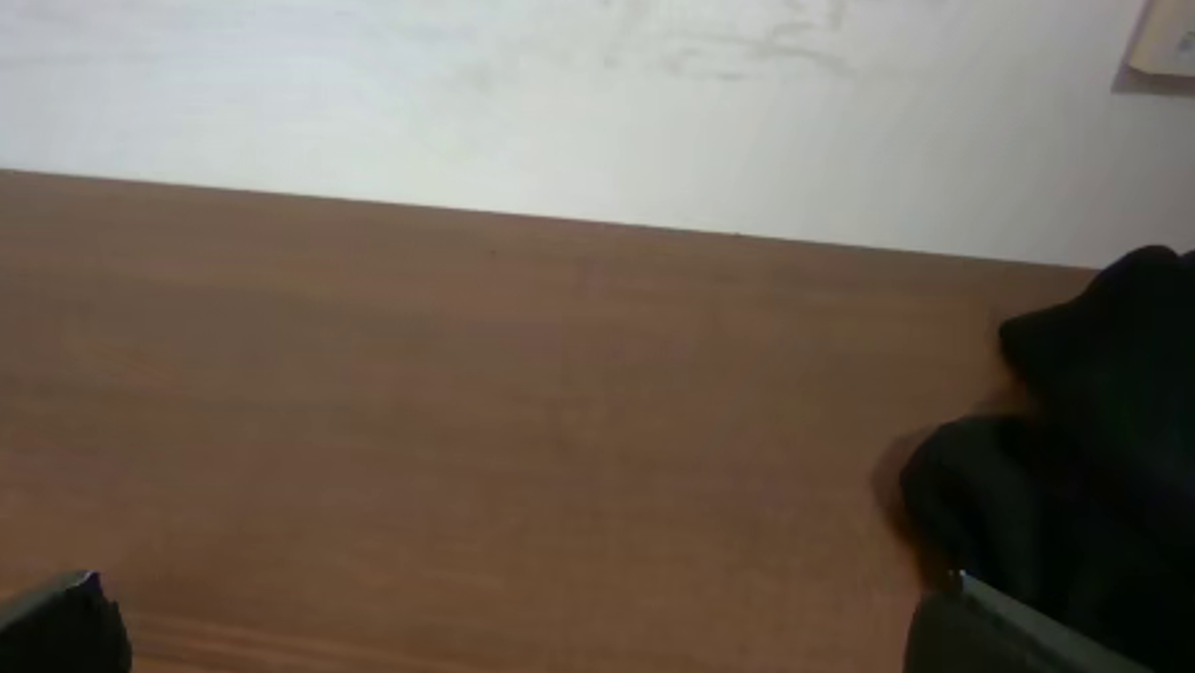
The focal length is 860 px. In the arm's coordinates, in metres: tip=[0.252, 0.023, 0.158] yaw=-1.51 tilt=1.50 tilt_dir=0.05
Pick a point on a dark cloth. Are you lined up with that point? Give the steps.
Dark cloth: at (1143, 505)
Going straight down, the gripper lands: below the image
Offset right in the image ≈ 0.238 m
Offset up in the image ≈ 0.170 m
Image right, in the arm's axes = (cos(yaw), sin(yaw)) = (cos(-1.51), sin(-1.51)) = (0.061, -0.998)
Image up, in the arm's axes = (-sin(yaw), cos(yaw)) = (0.998, 0.061)
Move = offset right · image right + offset up · image up = 0.238 · (0.061, -0.998) + 0.170 · (0.998, 0.061) = (0.184, -0.227) m
Target = tip + move = (0.252, 0.023) + (0.184, -0.227) = (0.436, -0.204) m
Length of the move = √(0.184² + (-0.227)²) = 0.292 m
Lined up (within 0.02 m)? 0.292 ≥ 0.02, so no
